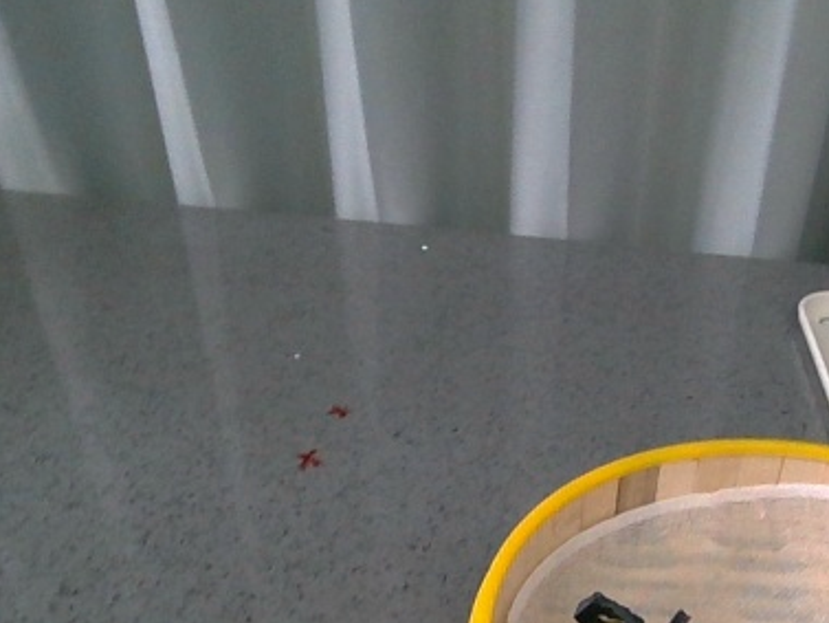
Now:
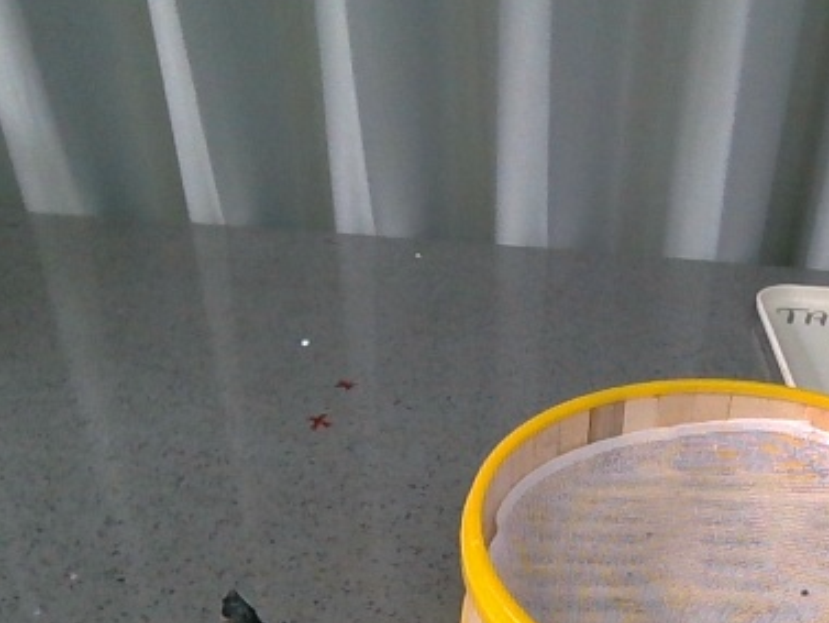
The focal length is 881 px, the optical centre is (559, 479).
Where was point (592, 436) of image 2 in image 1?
[620, 507]
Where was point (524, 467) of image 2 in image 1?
[541, 554]
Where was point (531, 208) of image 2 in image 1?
[549, 195]
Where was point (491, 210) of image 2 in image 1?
[505, 196]
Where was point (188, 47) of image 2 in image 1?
[170, 11]
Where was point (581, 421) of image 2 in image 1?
[609, 491]
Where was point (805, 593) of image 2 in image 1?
out of view
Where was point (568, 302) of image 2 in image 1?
[589, 307]
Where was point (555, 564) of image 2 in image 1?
out of view
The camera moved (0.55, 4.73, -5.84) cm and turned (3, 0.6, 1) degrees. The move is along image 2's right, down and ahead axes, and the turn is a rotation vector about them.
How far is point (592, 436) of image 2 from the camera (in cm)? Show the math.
In image 1: (620, 507)
Lens distortion: small
Corrected for the turn = (620, 507) rotated by (-3, -0.6, -1) degrees = (612, 552)
Shift in y = 552 − 436 = 116 px
Pixels from centre = 552 − 479 = 73 px
Depth = (focal length × move down − pixels from centre × move ahead) / shift = (881 × 4.73 − 73 × (-5.84)) / 116 = (4167.13 − (-426.32)) / 116 = 4593.45 / 116 = 39.6 cm
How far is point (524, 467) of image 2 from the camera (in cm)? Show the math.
In image 1: (541, 554)
Lens distortion: small
Corrected for the turn = (541, 554) rotated by (-3, -0.6, -1) degrees = (533, 601)
Shift in y = 601 − 467 = 134 px
Pixels from centre = 601 − 479 = 122 px
Depth = (focal length × move down − pixels from centre × move ahead) / shift = (881 × 4.73 − 122 × (-5.84)) / 134 = (4167.13 − (-712.48)) / 134 = 4879.61 / 134 = 36.4 cm
